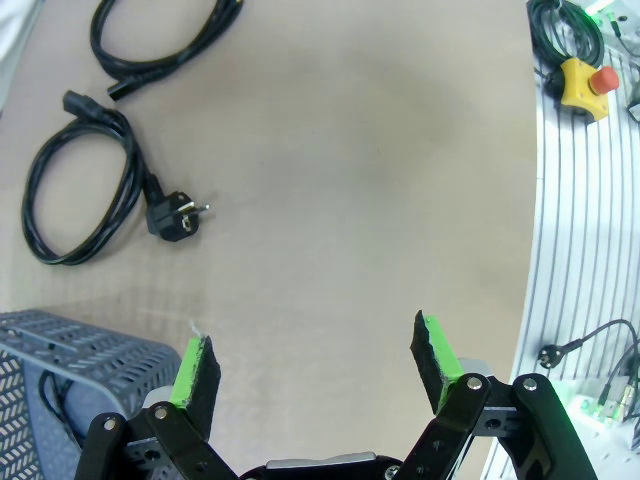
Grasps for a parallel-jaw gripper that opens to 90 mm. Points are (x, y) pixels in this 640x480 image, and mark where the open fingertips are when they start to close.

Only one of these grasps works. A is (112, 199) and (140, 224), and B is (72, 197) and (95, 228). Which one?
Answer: A

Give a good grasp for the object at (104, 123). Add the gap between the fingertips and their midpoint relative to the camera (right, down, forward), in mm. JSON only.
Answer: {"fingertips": [[98, 213], [124, 248]], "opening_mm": 44, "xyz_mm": [-188, -13, 289]}

